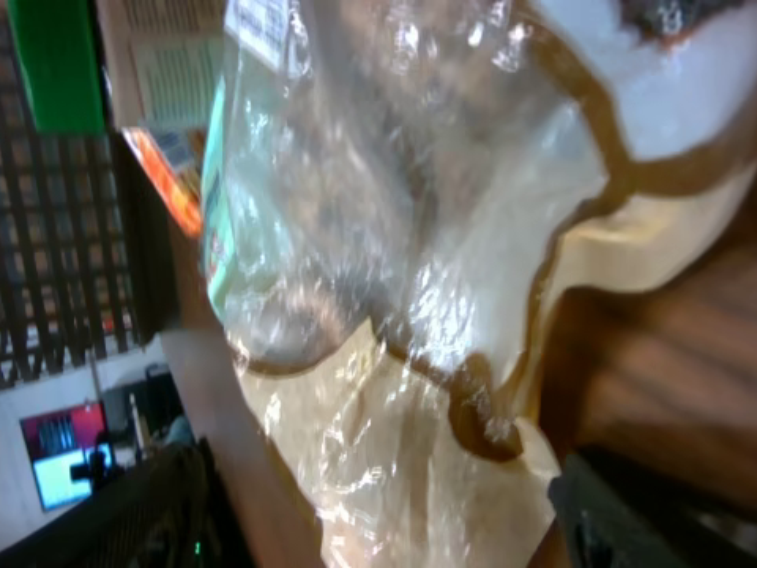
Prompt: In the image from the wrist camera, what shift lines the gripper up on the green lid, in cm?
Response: 12 centimeters left and 8 centimeters up

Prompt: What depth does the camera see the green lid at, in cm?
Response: about 18 centimeters

